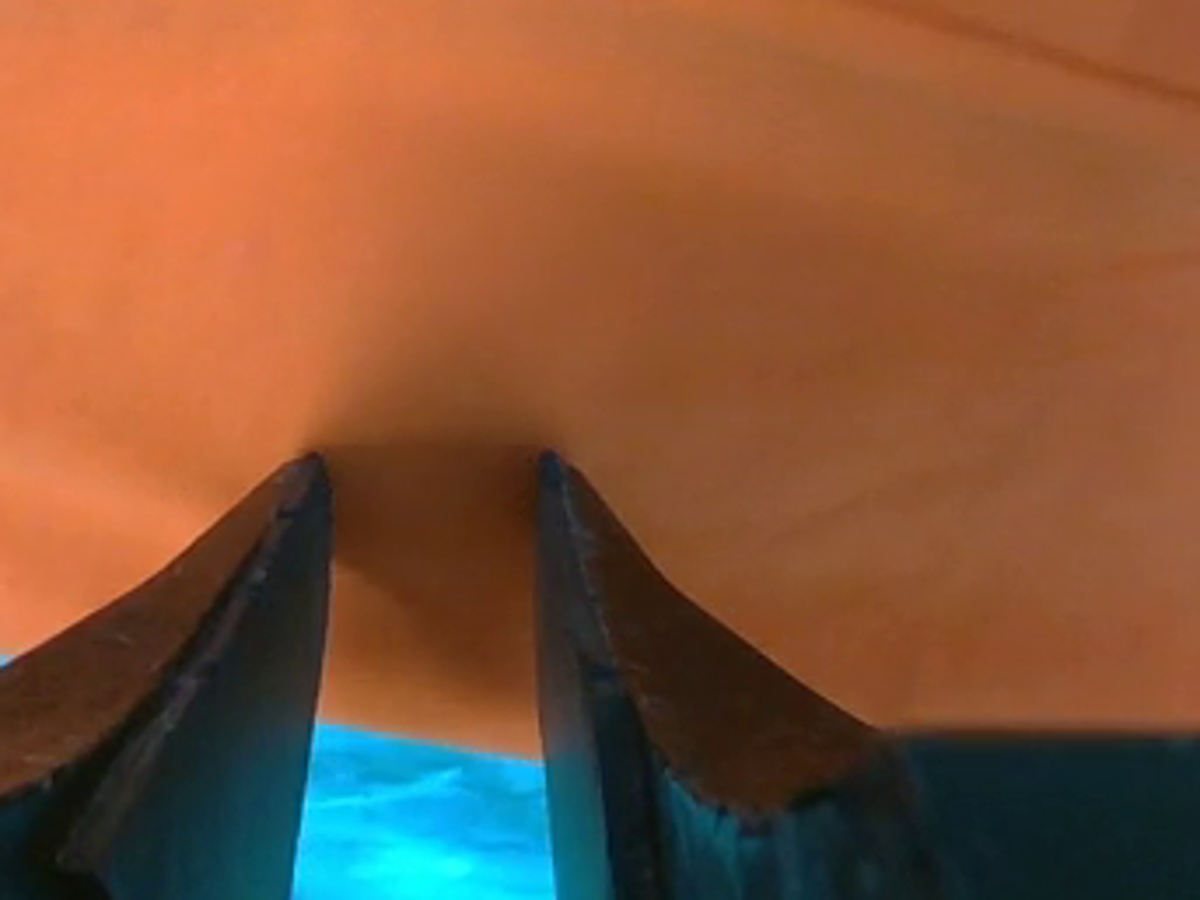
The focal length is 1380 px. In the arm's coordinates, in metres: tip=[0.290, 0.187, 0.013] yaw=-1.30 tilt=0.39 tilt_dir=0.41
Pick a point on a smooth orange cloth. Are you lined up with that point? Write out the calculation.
Smooth orange cloth: at (872, 19)
Spot straight below the gripper: (428, 483)
Error right in the picture: about 0.042 m
Error up in the picture: about 0.052 m
Picture right, in the arm's axes = (cos(yaw), sin(yaw)) = (cos(-1.30), sin(-1.30)) = (0.267, -0.964)
Picture up, in the arm's axes = (-sin(yaw), cos(yaw)) = (0.964, 0.267)
Move = error right * picture right + error up * picture up = 0.042 * (0.267, -0.964) + 0.052 * (0.964, 0.267) = (0.061, -0.027) m
Target = tip + move = (0.290, 0.187) + (0.061, -0.027) = (0.351, 0.160) m
Length of the move = sqrt(0.061^2 + (-0.027)^2) = 0.067 m
Lined up (within 0.02 m)? 0.067 >= 0.02, so no
